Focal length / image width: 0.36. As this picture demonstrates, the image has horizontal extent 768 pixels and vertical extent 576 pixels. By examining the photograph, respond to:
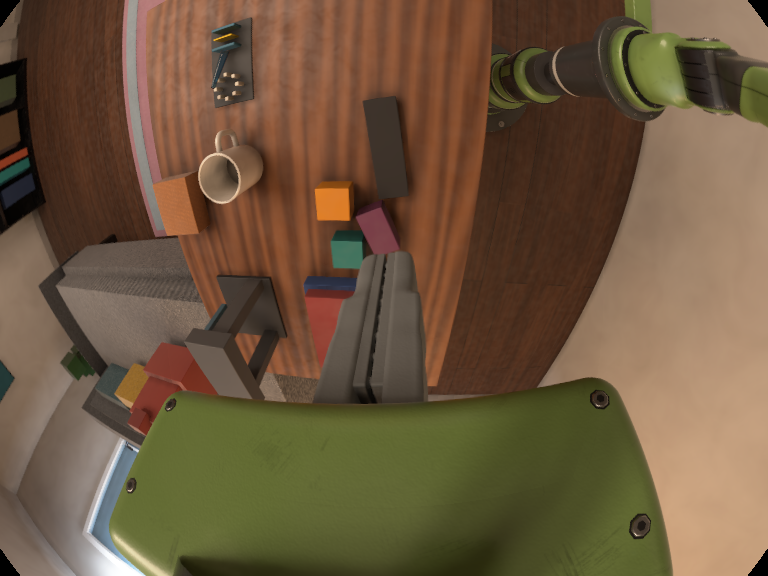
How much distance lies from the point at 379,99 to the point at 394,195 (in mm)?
172

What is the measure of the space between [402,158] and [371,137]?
0.209ft

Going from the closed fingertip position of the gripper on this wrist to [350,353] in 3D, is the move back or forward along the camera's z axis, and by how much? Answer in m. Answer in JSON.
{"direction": "back", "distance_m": 0.069}

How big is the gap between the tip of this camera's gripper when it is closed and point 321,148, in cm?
39.9

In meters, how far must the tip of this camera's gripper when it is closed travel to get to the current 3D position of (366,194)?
0.39

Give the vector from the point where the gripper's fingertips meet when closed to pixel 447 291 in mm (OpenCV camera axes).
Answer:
(138, 25, 474)

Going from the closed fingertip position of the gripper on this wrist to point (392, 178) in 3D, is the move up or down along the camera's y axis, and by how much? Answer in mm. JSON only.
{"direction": "up", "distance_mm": 172}

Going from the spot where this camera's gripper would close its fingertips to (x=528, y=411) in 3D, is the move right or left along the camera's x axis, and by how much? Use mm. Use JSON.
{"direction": "right", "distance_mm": 20}

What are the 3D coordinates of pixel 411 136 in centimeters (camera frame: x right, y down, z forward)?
(4.7, -25.9, 42.9)

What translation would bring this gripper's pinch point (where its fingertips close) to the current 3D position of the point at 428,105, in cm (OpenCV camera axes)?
(7.0, -28.7, 24.9)

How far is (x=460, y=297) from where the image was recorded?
1.63 m

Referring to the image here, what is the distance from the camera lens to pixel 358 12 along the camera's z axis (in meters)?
0.30

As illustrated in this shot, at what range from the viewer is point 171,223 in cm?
49.1

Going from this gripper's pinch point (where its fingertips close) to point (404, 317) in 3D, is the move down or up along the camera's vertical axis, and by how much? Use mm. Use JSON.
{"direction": "down", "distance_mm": 27}

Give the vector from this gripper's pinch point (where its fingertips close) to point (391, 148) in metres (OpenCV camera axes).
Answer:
(0.008, -0.216, 0.283)

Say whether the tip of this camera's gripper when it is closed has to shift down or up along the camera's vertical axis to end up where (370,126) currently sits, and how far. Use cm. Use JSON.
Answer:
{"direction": "up", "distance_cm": 24.8}

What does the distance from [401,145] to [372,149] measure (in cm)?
4.9

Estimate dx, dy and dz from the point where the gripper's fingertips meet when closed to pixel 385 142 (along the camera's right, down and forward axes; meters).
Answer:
(-0.002, -0.225, 0.277)

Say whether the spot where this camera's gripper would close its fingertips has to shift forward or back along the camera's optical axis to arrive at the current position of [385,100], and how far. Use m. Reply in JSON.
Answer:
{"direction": "forward", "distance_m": 0.234}

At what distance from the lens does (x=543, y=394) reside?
42mm
